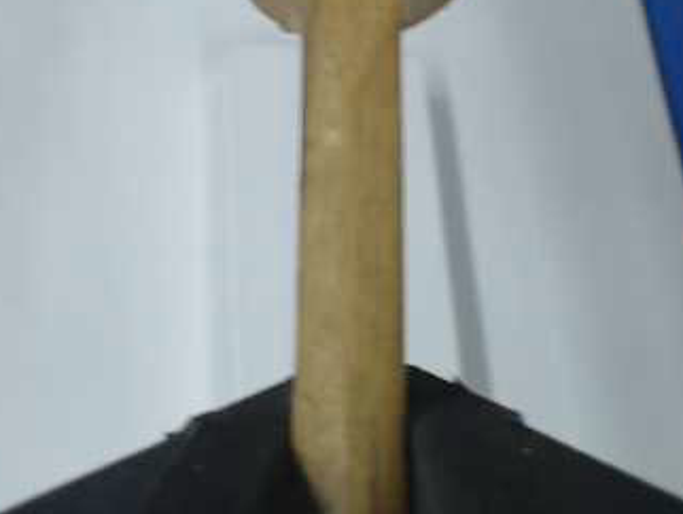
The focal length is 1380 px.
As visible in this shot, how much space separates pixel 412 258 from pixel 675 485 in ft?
0.30

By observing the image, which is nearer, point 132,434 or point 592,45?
point 132,434

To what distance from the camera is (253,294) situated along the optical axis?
1.135ft

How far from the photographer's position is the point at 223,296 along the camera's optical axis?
349 millimetres

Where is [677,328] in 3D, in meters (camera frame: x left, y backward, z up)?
(-0.095, -0.389, -0.020)

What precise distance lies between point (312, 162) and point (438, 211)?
0.795ft

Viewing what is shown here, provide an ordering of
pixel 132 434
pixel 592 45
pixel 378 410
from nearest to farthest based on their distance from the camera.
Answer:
pixel 378 410
pixel 132 434
pixel 592 45

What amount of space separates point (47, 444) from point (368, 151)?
0.23 m

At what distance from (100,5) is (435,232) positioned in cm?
12.2

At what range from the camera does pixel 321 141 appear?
13.0cm

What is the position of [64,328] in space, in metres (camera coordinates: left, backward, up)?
(0.071, -0.353, -0.018)

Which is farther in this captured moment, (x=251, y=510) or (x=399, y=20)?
(x=399, y=20)

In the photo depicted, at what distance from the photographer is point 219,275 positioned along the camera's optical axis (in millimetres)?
352

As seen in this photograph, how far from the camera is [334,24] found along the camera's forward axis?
0.13 m

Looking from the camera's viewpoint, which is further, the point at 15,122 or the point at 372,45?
the point at 15,122

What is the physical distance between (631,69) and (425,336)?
5.31 inches

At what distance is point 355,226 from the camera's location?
127 millimetres

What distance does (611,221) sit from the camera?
0.40 metres

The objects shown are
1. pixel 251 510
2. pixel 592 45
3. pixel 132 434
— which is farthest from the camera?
pixel 592 45

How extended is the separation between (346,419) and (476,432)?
0.59 inches

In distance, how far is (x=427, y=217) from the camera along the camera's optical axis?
367 mm

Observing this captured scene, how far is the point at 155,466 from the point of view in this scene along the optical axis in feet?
0.33

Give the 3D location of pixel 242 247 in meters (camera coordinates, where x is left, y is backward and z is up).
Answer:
(0.025, -0.353, 0.002)
